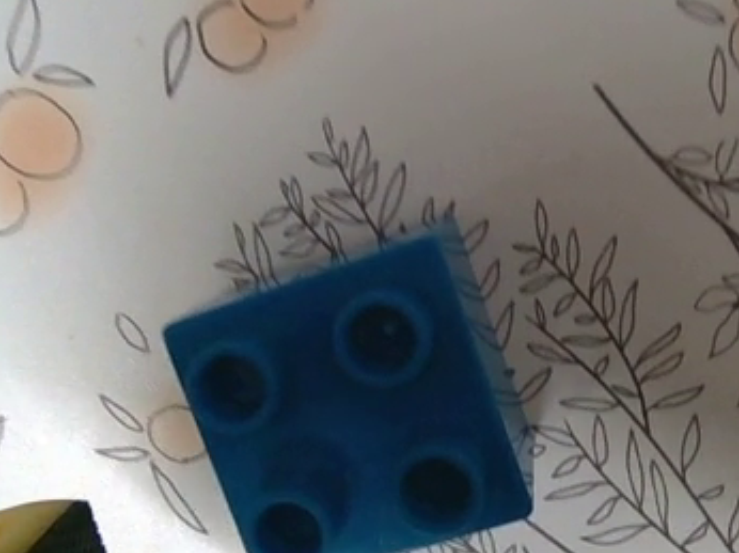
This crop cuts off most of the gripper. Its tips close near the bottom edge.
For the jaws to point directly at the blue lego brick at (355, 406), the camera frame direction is up.
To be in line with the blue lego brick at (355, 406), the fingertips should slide 1.0 cm left.
